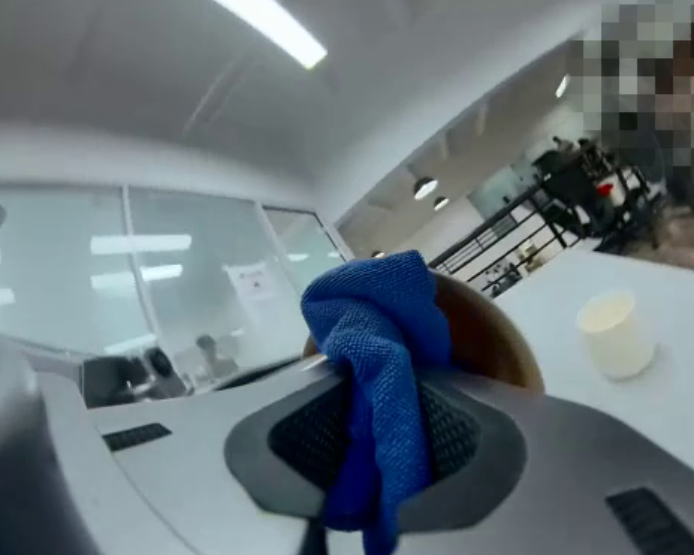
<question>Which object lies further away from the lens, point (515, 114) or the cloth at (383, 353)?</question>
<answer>point (515, 114)</answer>
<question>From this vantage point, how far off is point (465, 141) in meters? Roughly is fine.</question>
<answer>3.6</answer>
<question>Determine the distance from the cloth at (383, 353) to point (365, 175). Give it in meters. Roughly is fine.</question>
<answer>2.6</answer>
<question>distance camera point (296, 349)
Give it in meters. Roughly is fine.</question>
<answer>1.5</answer>
